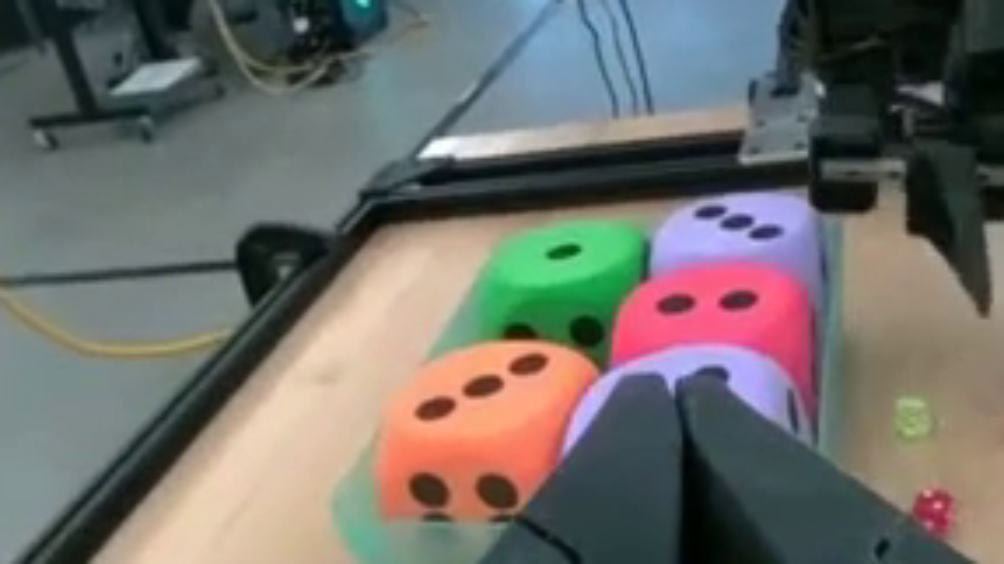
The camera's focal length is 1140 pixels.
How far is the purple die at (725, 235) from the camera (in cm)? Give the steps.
True size ≈ 7.8 cm
Endpoints: (667, 223), (824, 256)
Size in pixels = √((824 - 667)² + (256 - 223)²) = 160 px
Depth = focal length · true size / size in pixels = 1140 · 7.8 / 160 = 55.6 cm
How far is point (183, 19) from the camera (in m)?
5.159
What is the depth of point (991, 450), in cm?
48.7
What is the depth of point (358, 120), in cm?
418.5
